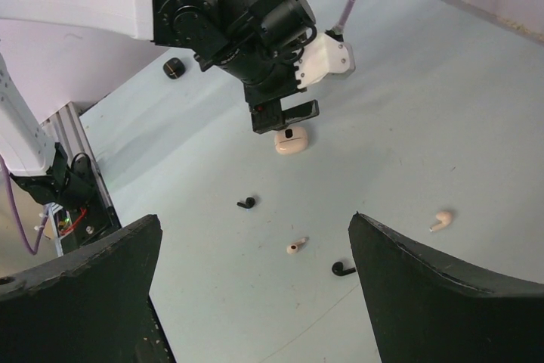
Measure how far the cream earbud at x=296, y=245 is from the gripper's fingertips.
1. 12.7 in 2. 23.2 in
1. 12.7 in

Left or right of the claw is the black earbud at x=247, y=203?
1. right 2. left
2. left

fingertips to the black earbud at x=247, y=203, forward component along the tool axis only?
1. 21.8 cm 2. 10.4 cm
1. 21.8 cm

